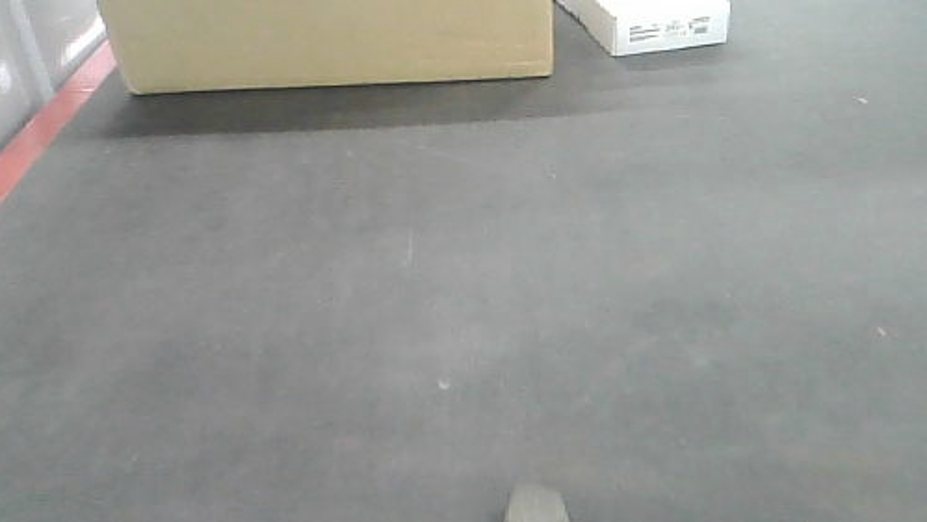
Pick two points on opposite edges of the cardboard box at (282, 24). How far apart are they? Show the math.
Actual span ≈ 44.3 cm
Edges: (106, 24), (550, 24)
Span in pixels = 550 − 106 = 444 px
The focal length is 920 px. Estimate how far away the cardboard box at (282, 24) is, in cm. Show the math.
Depth = focal length × actual span / span in pixels = 920 × 44.3 / 444 = 91.8 cm
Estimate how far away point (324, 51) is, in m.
0.957
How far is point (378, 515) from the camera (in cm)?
45.9
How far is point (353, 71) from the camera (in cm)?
97.1
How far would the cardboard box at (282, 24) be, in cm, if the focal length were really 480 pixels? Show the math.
Depth = focal length × actual span / span in pixels = 480 × 44.3 / 444 = 47.9 cm
